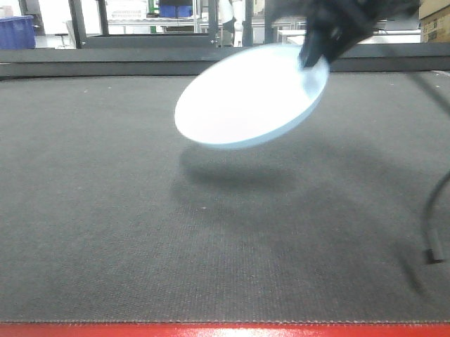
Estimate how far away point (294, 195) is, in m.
0.373
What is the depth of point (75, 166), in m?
0.459
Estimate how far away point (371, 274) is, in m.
0.259
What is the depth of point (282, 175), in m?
0.422
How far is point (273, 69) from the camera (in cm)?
45.4
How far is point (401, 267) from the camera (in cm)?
26.5
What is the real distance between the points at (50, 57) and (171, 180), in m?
0.857
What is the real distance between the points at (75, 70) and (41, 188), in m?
0.787
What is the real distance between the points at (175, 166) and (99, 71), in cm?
75.5
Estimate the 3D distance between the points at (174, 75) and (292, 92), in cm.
70.9
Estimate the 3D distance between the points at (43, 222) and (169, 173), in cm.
15.3
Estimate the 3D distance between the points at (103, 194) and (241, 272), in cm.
20.1
